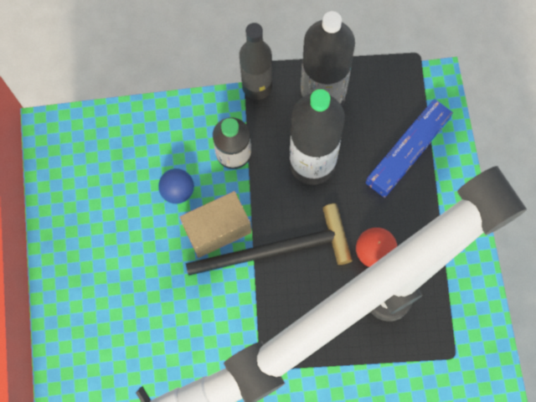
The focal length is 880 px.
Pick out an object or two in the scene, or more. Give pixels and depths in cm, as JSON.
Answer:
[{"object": "bottle", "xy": [232, 142], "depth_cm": 156.8}, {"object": "hammer", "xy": [282, 247], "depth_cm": 160.2}]

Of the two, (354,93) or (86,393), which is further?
(354,93)

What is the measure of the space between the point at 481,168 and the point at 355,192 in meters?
0.77

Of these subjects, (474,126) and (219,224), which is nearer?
(219,224)

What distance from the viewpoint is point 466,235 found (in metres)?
1.15

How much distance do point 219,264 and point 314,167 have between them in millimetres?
246

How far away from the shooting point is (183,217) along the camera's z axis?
156.7 centimetres

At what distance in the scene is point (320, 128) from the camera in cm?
141.8

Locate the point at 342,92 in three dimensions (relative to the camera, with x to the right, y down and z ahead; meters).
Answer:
(0.139, -0.201, 1.622)

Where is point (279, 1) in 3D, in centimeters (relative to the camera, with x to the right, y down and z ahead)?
(3.2, -56.0, 245.3)

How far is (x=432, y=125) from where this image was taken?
1.65 metres

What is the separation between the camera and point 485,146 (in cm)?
232.5

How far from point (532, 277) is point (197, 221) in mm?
1046

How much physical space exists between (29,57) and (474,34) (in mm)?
1229

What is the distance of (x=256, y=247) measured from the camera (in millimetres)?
1605

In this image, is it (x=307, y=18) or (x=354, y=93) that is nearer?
(x=354, y=93)

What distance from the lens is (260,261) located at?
1.62m

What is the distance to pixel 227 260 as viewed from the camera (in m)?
1.60
